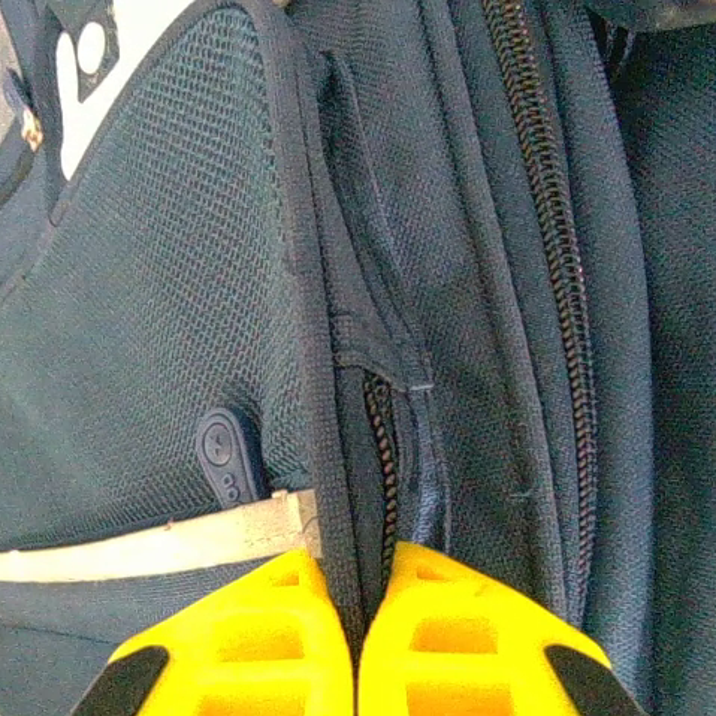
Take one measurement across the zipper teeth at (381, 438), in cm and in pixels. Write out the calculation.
Real size ≈ 2.7 cm
Endpoints: (375, 375), (393, 556)
Size in pixels = √((393 − 375)² + (556 − 375)²) = 182 px
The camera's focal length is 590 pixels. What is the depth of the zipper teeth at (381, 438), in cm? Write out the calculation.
Distance = focal length × real size ÷ size in pixels = 590 × 2.7 ÷ 182 = 8.8 cm
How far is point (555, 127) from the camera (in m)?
0.107
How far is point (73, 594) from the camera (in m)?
0.174
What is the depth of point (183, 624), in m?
0.069
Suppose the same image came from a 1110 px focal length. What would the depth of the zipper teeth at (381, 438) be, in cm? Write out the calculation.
Distance = focal length × real size ÷ size in pixels = 1110 × 2.7 ÷ 182 = 16.5 cm
